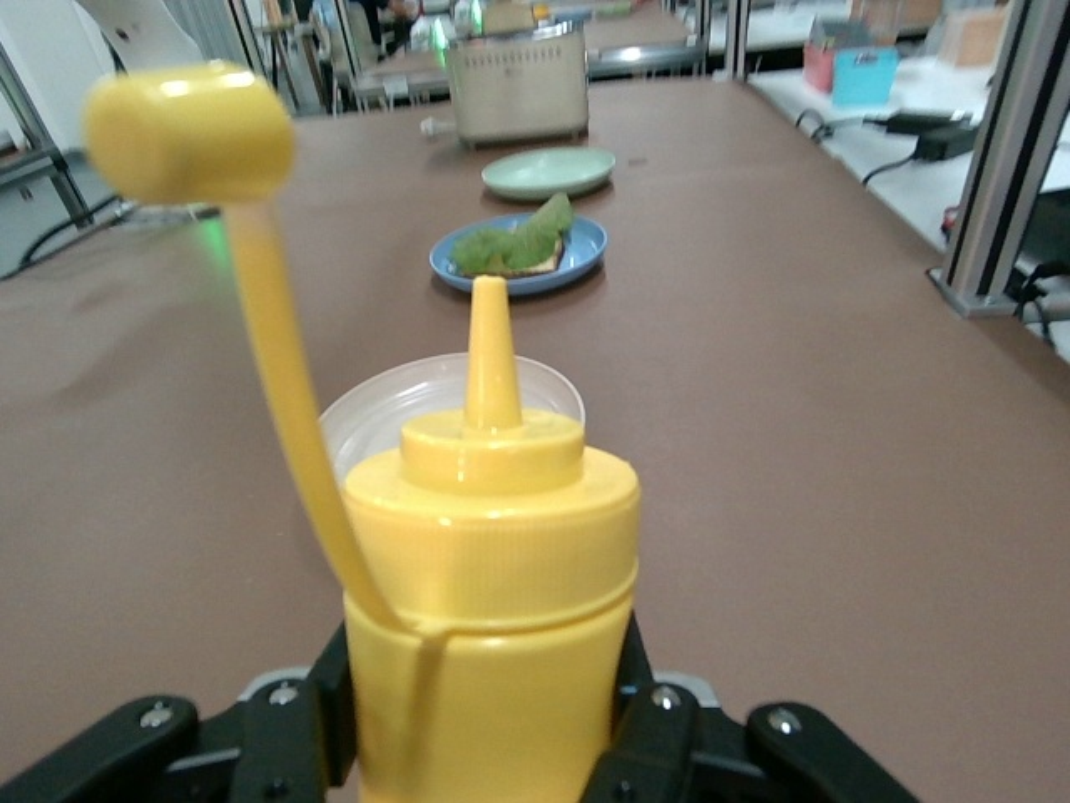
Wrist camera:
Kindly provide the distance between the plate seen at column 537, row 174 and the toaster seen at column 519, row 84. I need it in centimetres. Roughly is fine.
26 cm.
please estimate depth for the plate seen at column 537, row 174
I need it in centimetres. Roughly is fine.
98 cm.
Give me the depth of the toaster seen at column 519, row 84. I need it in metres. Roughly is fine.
1.13 m.
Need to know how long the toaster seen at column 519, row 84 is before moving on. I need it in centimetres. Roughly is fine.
25 cm.
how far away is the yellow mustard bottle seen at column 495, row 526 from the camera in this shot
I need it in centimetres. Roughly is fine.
10 cm.
